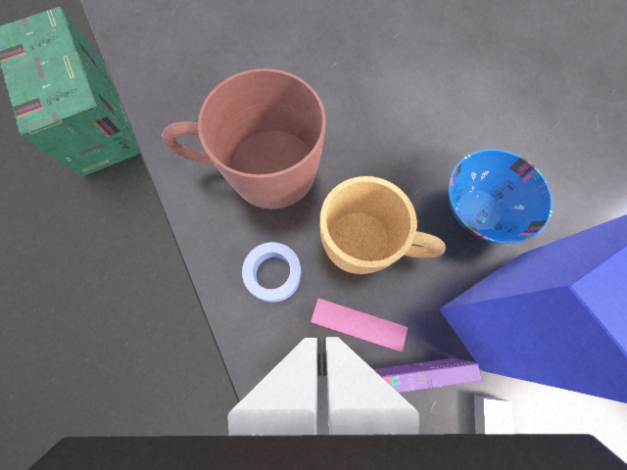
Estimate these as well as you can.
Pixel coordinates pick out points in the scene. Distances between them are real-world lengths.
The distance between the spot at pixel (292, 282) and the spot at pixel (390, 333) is 0.091 m.
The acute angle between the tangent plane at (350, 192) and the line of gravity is 2 degrees.
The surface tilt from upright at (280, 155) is 90 degrees.
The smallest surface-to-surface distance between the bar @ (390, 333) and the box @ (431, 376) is 0.011 m.
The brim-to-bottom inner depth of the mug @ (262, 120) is 0.072 m.
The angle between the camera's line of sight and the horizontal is 73 degrees.
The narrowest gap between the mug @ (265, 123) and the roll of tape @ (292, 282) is 0.036 m.
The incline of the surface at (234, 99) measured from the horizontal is 87 degrees.
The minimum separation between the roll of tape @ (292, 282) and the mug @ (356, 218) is 0.024 m.
